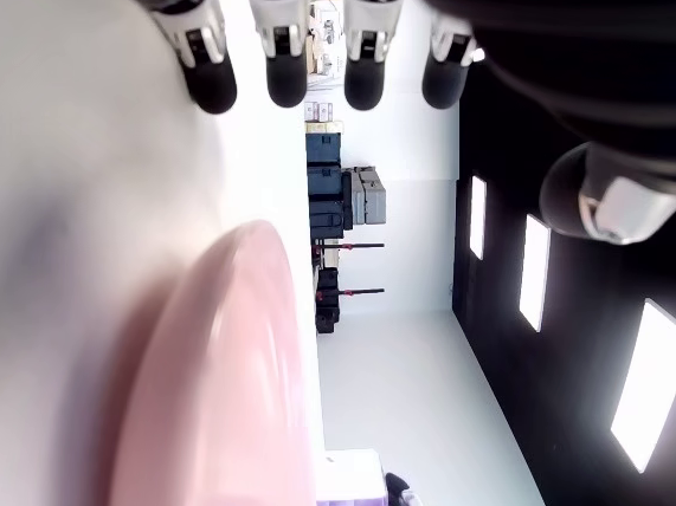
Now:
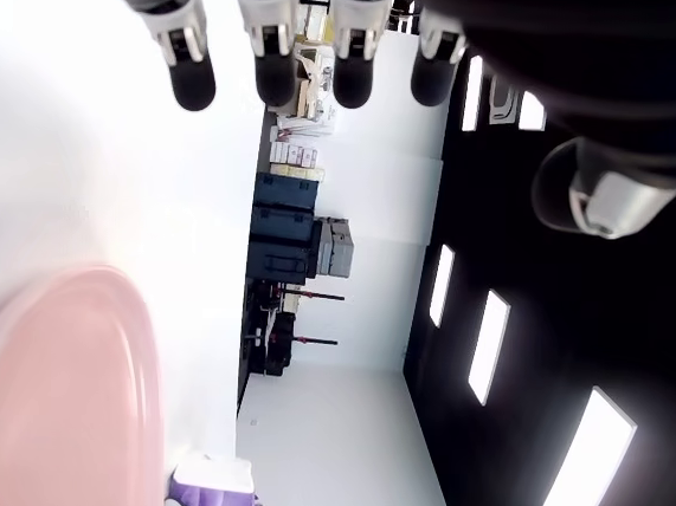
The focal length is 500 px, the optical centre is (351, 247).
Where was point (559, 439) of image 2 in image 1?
[618, 356]
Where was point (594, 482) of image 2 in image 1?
[660, 397]
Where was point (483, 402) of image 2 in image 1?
[537, 329]
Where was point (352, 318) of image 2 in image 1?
[394, 263]
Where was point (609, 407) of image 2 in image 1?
[664, 318]
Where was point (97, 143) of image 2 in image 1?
hidden
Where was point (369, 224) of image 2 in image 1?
[397, 166]
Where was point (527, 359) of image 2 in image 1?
[575, 280]
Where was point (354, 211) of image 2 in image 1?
[380, 156]
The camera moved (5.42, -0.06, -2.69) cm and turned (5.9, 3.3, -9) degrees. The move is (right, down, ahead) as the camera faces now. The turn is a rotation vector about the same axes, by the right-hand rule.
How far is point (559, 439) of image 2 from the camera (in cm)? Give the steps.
Match in image 1: (618, 356)
Lens distortion: too large to triangulate
Estimated depth ~ 223.3 cm
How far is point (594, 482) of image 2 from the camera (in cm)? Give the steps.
Match in image 1: (660, 397)
Lens distortion: too large to triangulate
Estimated depth ~ 176.7 cm
